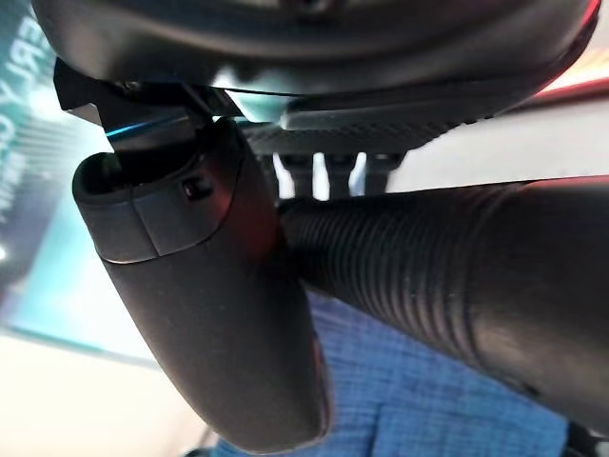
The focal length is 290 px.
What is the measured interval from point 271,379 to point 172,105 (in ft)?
0.210

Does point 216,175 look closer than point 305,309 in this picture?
Yes

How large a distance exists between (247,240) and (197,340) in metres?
0.025

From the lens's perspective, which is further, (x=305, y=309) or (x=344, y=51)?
(x=305, y=309)

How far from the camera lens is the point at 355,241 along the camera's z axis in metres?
0.068

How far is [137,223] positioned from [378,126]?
0.176ft

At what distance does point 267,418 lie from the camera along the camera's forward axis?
0.244 ft

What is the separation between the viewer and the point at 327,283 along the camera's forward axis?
7.6 cm

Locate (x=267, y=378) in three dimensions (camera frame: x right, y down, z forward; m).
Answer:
(-0.009, 0.035, 0.071)

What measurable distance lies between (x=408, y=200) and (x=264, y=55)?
0.137 ft

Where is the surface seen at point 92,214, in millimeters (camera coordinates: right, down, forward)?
(-39, -4, 53)

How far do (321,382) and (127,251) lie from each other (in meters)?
0.061

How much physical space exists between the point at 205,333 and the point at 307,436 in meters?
0.045

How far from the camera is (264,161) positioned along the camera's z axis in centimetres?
10.9

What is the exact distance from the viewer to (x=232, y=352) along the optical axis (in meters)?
0.066

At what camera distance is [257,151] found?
8.7cm

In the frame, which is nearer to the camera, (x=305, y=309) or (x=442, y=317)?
(x=442, y=317)

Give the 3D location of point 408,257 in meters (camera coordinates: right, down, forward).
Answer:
(0.021, 0.004, 0.056)

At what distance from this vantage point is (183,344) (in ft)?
0.209

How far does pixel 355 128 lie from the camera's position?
0.219 feet

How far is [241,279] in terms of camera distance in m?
0.062
